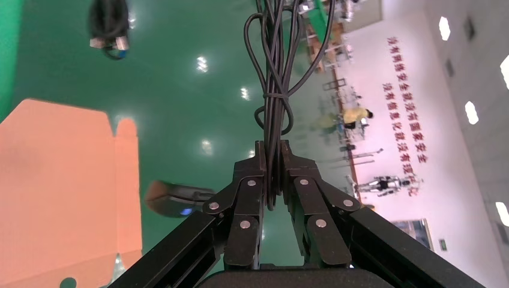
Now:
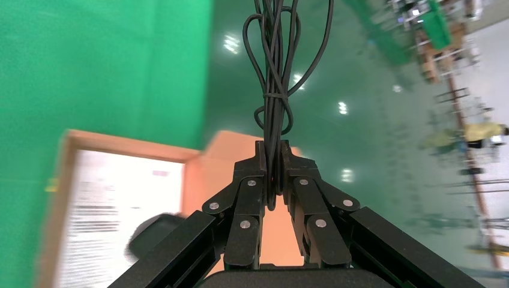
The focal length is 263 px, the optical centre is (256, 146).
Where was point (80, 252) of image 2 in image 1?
out of view
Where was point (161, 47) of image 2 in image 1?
out of view
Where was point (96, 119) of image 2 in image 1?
out of view
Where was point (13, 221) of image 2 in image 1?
out of view
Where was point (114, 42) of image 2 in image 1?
out of view
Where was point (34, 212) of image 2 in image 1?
out of view
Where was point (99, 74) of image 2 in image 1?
out of view
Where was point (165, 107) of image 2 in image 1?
out of view
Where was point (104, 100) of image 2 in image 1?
out of view
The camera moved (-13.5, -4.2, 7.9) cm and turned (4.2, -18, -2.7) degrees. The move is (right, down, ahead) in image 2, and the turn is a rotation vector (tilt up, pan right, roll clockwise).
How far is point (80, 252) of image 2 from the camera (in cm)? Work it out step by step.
Match in image 1: out of view, so can't triangulate
Depth by eye ≈ 31.9 cm
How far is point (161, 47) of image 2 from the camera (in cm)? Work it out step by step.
Match in image 1: out of view, so can't triangulate
Depth by eye ≈ 45.7 cm
